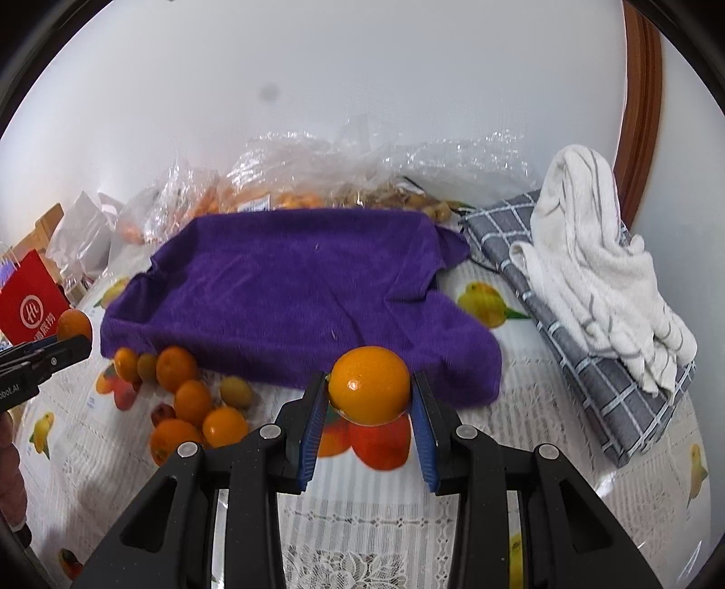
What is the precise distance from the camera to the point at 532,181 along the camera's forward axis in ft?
0.999

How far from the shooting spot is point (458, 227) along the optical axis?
0.348 metres

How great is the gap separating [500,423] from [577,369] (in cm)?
8.0

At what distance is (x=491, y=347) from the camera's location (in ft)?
0.605

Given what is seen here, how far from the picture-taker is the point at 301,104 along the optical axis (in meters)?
0.340

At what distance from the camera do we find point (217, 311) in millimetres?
251

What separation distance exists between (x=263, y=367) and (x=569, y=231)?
29.8 cm

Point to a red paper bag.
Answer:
(32, 308)

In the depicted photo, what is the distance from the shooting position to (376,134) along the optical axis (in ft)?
1.041

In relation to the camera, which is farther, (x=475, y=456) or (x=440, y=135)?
(x=440, y=135)

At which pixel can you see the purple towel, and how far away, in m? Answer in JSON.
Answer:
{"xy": [299, 290], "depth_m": 0.269}

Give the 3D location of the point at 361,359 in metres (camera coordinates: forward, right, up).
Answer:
(0.107, -0.002, -0.020)

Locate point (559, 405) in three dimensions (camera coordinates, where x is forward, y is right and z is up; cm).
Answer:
(17.7, 15.5, -7.8)

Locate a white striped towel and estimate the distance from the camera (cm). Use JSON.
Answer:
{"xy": [598, 272], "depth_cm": 18.3}

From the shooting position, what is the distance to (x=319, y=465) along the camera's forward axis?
6.34 inches

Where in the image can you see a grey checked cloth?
(625, 408)

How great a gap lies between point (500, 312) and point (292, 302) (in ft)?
0.659

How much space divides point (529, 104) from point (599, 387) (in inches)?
16.34

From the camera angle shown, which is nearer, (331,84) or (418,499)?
(418,499)

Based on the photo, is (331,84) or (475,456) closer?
(475,456)

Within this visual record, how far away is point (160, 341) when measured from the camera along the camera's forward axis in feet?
0.637
